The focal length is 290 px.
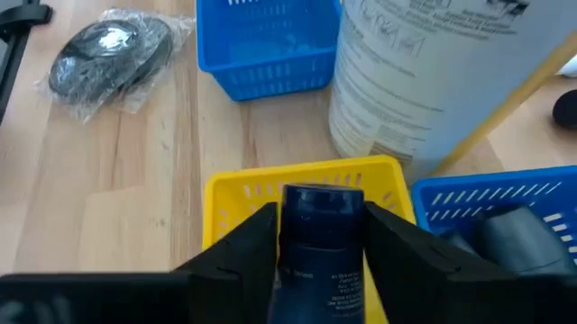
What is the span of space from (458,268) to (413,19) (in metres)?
0.086

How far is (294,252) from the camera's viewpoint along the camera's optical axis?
0.091m

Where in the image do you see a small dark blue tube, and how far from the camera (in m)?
(322, 236), 0.089 m

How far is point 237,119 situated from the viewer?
25.4cm

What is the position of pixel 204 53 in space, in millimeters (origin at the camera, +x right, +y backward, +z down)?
(-63, -213, -81)

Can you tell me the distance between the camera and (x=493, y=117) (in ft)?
0.446

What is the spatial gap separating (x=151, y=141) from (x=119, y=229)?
0.077m

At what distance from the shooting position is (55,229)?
221mm

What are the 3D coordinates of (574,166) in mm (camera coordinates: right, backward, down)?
(159, -161, 1)

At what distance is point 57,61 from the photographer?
27.5 cm

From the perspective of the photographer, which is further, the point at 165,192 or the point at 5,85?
the point at 5,85

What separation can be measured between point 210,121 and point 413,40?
0.612ft

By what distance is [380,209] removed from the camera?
0.097 meters

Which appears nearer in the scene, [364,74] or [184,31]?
[364,74]

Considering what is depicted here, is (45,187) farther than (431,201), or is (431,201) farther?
(45,187)

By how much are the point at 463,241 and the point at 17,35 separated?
0.473 meters

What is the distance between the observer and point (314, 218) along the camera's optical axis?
0.089m

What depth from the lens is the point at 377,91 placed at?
14.4 centimetres
